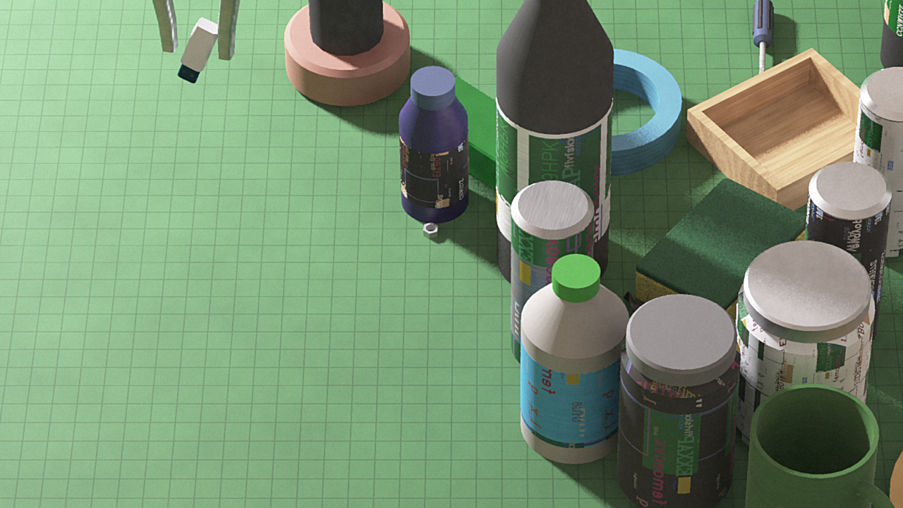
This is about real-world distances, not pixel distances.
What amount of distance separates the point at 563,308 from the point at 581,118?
0.140m

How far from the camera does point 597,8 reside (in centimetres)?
259.9

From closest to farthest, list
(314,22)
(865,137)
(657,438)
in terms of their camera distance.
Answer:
(657,438) < (865,137) < (314,22)

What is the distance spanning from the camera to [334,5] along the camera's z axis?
97.62 inches

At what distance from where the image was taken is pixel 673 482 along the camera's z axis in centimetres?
222.0

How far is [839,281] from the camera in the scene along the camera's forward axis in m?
2.219

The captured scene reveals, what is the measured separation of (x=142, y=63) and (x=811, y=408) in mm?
618

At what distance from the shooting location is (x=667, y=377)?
215.8 centimetres

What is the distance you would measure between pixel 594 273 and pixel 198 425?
0.292 meters

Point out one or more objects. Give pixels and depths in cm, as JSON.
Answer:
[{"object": "bottle", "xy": [572, 364], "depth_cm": 221.7}, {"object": "sponge", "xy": [717, 245], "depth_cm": 237.8}]

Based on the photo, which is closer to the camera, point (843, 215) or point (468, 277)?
point (843, 215)

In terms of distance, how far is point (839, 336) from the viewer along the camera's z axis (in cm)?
220.1

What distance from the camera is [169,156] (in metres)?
2.491

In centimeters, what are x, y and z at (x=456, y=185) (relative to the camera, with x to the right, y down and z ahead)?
(0.3, -4.7, 242.2)

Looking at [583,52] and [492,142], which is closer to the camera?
[583,52]

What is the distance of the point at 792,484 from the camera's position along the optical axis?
7.037 ft

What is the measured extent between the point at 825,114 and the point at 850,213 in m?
0.267

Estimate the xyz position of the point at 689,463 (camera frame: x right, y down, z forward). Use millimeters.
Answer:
(148, 130, 2207)
